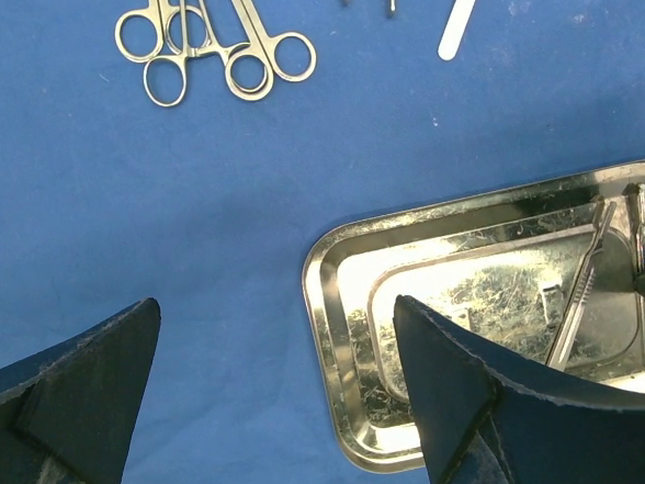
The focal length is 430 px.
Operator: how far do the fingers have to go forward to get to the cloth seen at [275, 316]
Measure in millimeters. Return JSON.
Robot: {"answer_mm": 57}
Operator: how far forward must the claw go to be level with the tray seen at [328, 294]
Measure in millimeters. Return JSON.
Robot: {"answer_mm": 66}
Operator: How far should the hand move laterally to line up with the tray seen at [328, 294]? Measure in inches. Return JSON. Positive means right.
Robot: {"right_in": 1.0}
